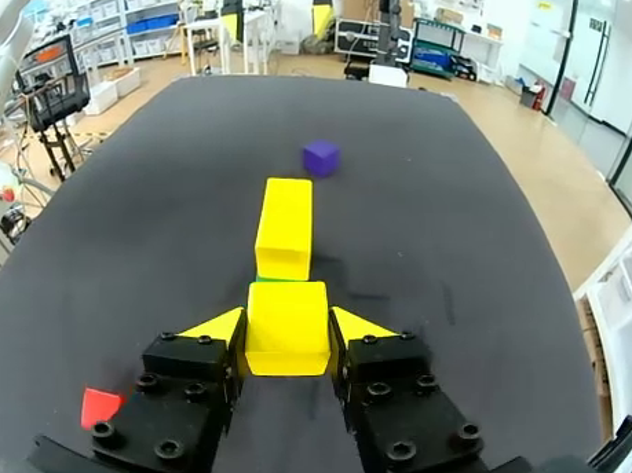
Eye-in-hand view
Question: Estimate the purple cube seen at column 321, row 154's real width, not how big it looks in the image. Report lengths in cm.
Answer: It's about 4.3 cm across.

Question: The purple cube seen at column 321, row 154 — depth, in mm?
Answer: About 332 mm.

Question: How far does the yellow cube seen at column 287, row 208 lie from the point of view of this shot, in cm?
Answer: 17.7 cm, roughly.

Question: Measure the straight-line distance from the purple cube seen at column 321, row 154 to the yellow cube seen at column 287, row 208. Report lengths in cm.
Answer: Around 17.0 cm, point to point.

